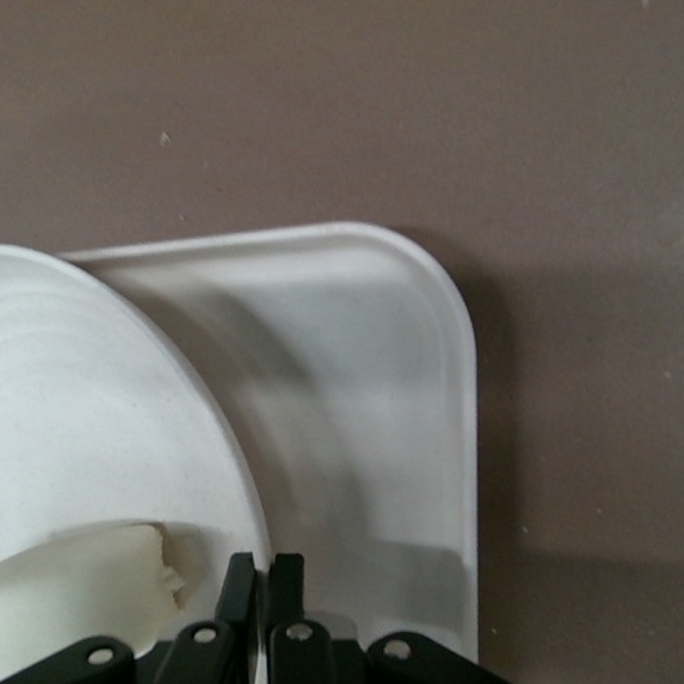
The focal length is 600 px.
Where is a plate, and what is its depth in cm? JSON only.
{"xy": [13, 431], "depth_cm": 22.0}
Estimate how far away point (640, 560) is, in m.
0.145
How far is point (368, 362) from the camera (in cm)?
16.5
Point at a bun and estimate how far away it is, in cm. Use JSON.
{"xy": [82, 592], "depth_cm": 16.9}
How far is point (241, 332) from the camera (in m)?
0.181
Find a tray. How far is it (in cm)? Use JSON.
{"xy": [387, 399], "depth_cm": 16.4}
